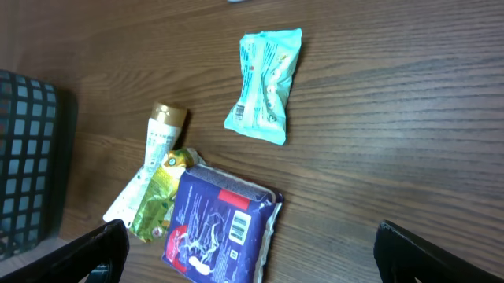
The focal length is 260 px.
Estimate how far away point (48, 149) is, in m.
0.506
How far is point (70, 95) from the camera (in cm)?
56.3
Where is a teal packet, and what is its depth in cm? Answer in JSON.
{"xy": [270, 48], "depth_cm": 29.0}
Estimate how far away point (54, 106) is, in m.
0.503
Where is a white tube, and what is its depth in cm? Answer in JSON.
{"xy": [167, 119], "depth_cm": 35.2}
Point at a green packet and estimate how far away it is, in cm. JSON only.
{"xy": [151, 222], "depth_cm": 34.4}
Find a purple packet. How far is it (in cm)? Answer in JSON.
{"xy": [226, 208], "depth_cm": 27.8}
